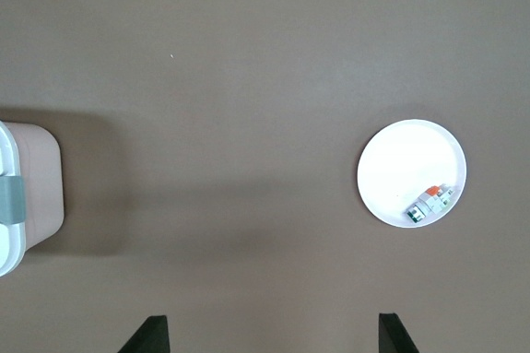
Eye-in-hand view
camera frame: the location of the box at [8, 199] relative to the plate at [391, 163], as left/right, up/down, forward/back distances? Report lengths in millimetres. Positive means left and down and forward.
[+538, +58, -150]
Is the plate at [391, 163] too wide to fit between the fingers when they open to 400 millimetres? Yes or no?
No
